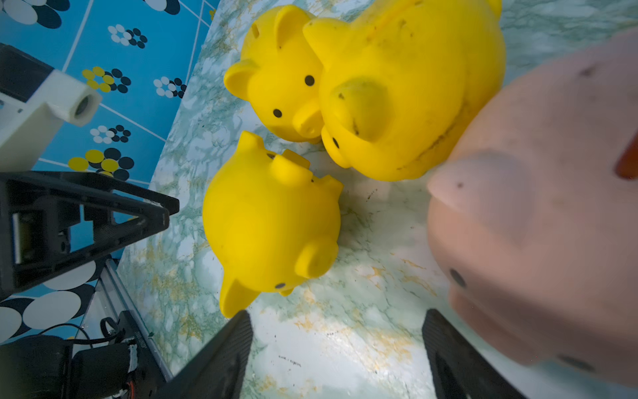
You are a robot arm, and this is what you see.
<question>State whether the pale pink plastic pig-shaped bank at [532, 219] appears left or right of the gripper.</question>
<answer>right</answer>
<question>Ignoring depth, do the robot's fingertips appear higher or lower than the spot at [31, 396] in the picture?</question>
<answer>higher</answer>
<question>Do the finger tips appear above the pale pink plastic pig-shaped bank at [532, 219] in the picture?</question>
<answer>no</answer>
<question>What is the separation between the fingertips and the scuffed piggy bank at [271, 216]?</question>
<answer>68 millimetres</answer>
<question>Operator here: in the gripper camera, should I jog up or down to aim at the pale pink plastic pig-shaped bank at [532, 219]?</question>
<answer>up</answer>
